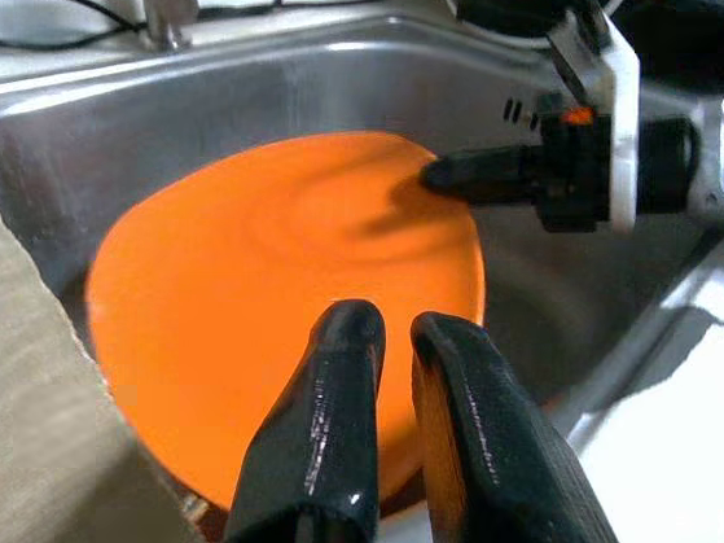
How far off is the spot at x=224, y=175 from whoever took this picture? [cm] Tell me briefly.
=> The spot at x=224, y=175 is at a depth of 31.9 centimetres.
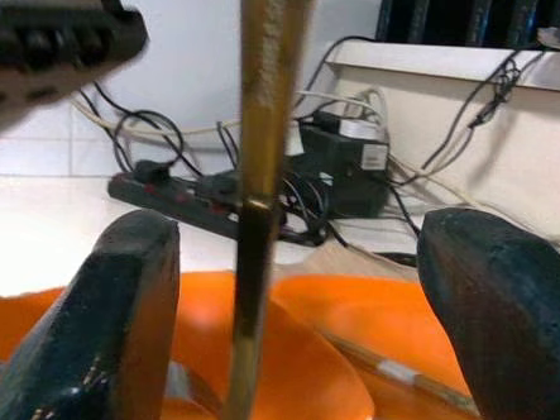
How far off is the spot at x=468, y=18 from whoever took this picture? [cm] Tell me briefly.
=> The spot at x=468, y=18 is at a depth of 72.7 centimetres.
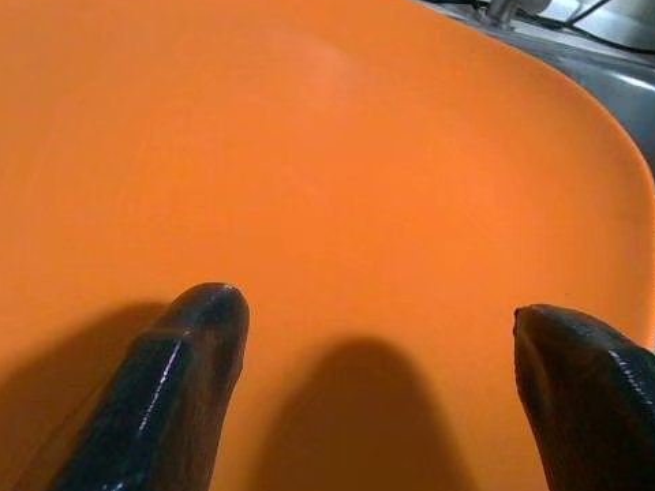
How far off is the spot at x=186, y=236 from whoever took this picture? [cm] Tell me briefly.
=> The spot at x=186, y=236 is at a depth of 12.2 centimetres.
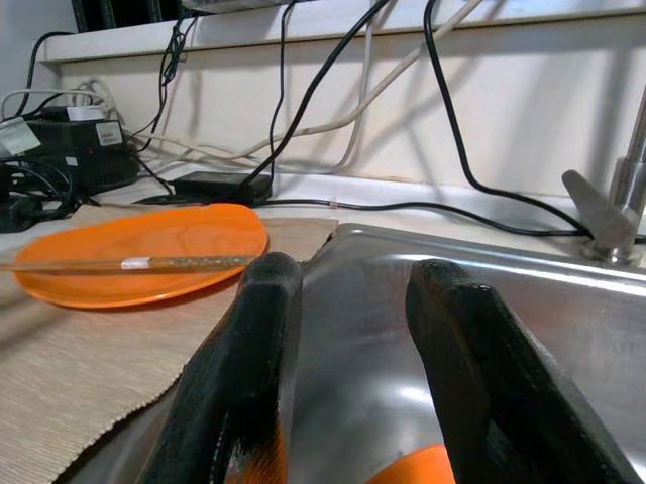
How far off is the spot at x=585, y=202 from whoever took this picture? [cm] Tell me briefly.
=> The spot at x=585, y=202 is at a depth of 32.6 centimetres.
